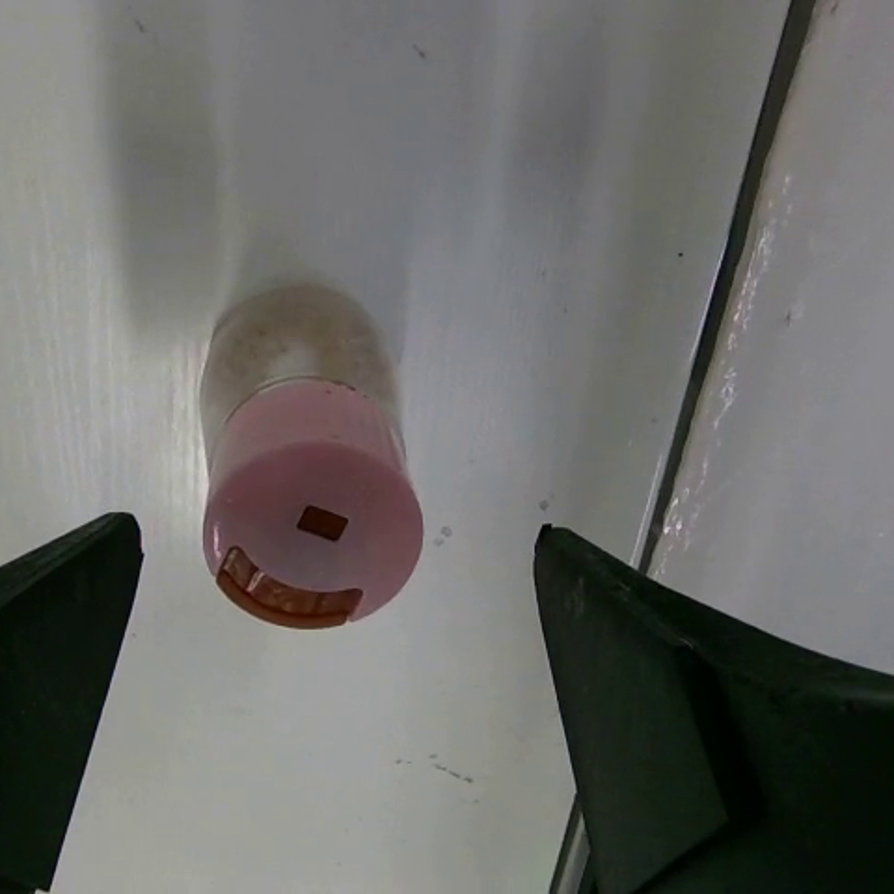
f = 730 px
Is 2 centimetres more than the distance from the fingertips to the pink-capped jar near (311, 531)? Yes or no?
yes

